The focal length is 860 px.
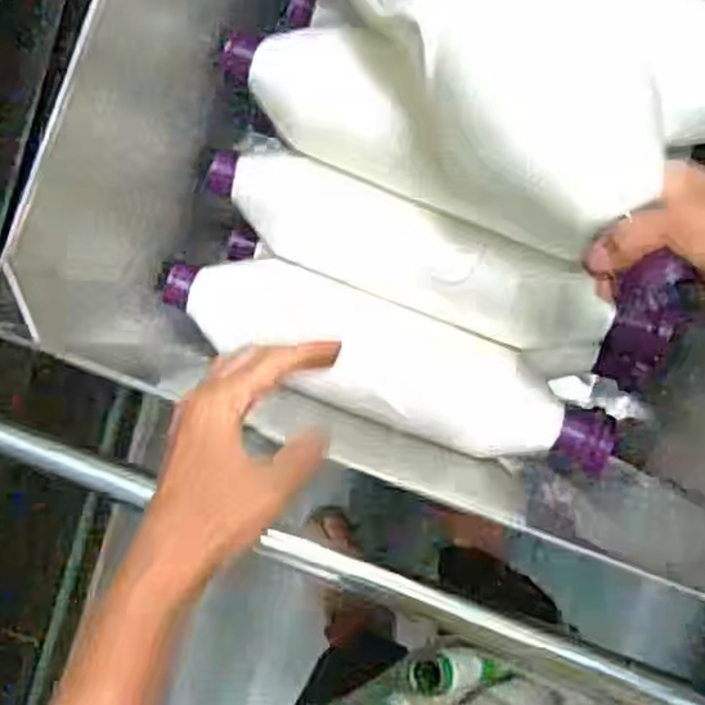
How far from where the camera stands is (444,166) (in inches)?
26.68

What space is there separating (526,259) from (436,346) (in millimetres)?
140

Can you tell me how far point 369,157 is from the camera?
2.350ft

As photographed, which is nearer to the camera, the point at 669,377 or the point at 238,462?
the point at 238,462

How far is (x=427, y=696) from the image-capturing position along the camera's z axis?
524mm

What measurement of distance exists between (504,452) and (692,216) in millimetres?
412

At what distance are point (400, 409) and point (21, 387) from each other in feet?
1.110

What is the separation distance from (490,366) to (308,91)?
0.994 ft

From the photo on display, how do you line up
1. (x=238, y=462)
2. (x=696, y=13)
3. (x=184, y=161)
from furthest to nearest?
1. (x=184, y=161)
2. (x=696, y=13)
3. (x=238, y=462)

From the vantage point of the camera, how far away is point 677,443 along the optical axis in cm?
83.5

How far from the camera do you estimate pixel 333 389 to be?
0.804m

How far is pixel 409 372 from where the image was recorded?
2.686ft

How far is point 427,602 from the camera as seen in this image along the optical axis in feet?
1.755

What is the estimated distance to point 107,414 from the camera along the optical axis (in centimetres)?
72.3

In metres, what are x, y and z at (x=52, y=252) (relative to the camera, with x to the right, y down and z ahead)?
(-0.209, -0.069, 0.600)

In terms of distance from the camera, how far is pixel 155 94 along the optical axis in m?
0.731

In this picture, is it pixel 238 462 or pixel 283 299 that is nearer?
pixel 238 462

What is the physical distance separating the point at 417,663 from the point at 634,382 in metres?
0.459

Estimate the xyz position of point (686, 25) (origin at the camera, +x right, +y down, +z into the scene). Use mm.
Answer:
(269, -264, 696)

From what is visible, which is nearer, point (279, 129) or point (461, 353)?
point (279, 129)

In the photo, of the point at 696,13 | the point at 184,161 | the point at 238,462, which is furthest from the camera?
the point at 184,161

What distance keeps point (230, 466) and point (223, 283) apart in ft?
1.399

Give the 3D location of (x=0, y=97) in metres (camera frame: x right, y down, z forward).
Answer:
(-0.260, -0.189, 0.636)
